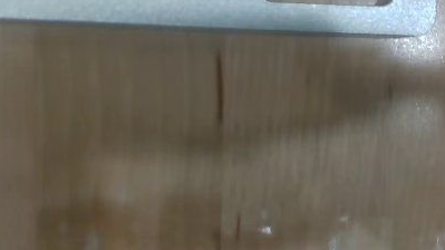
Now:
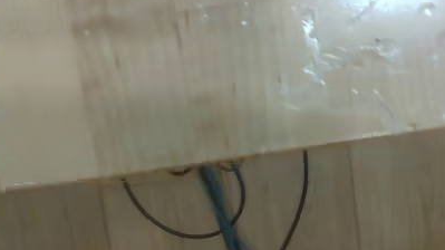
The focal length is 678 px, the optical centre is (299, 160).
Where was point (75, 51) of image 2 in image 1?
[36, 249]
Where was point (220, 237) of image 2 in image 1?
out of view
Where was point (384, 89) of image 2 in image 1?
out of view
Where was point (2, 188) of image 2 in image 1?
out of view
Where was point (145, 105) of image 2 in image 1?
out of view
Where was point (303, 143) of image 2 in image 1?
out of view
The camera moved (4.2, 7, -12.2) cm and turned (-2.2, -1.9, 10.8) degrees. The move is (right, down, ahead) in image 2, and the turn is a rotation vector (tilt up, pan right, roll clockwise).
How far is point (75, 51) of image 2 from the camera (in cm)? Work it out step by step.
Match in image 1: (36, 249)
Lens distortion: small
Corrected for the turn = (36, 249) rotated by (2.2, 1.9, -10.8) degrees = (81, 267)
Shift in y = 267 - 51 = 216 px
Pixels from centre = 267 - 160 = 107 px
Depth = (focal length · move down - pixels from centre · move ahead) / shift = (678 · 7 - 107 · (-12.2)) / 216 = (4746 - (-1305.4)) / 216 = 6051.4 / 216 = 28.0 cm
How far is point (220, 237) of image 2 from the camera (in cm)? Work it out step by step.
Match in image 1: out of view, so can't triangulate
Estimated depth ≈ 110.4 cm
